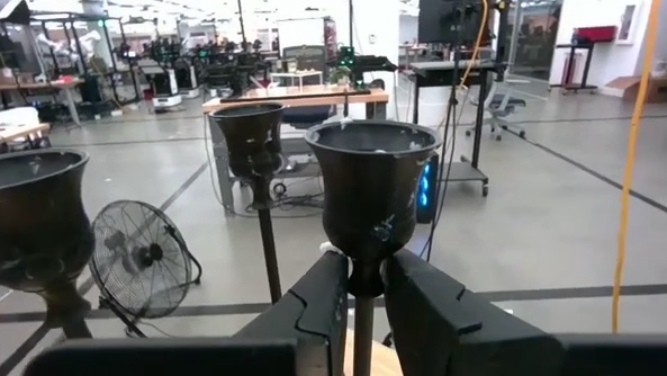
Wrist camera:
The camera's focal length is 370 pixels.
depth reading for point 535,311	1.7 m.
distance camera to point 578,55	5.8 m.
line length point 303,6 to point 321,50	2.3 m.
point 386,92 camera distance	2.5 m.
